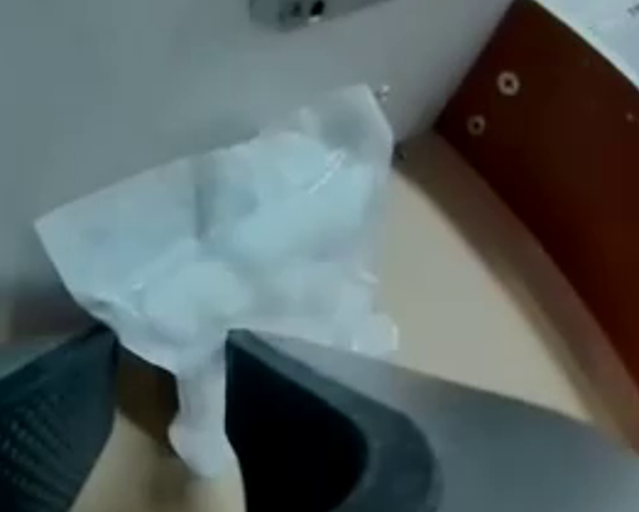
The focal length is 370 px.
How far is the crumpled paper at x=233, y=241 from me, looking through this camera?
A) 0.055 m
B) 0.108 m
-> B)
How far away from the viewer does the point at x=265, y=371 sit?
A) 0.086 m
B) 0.010 m
C) 0.021 m
D) 0.042 m
-> A)
Can you tell if the point at x=463, y=287 is more than 0.4 m away from the camera?
A) Yes
B) No
-> B)
Could you figure out which of the point at x=441, y=211 and the point at x=287, y=236 is farther away?
A) the point at x=441, y=211
B) the point at x=287, y=236
-> A)
